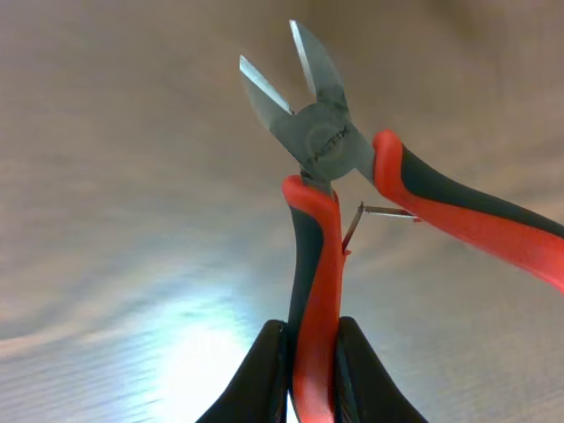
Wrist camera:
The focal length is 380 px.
| greater camera distance (point <335, 338>, point <173, 268>) | point <173, 268> |
| camera-to-point <297, 60> distance (cm) | 18.4 |
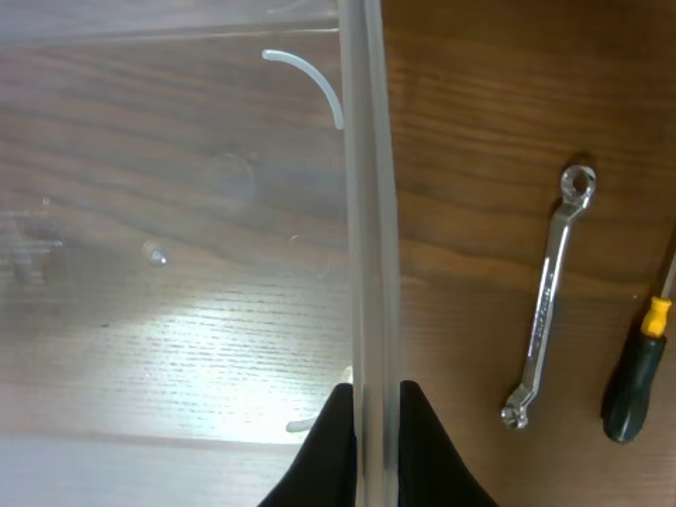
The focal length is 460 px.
| camera-to-point <599, 107> distance (cm) | 23.0 |
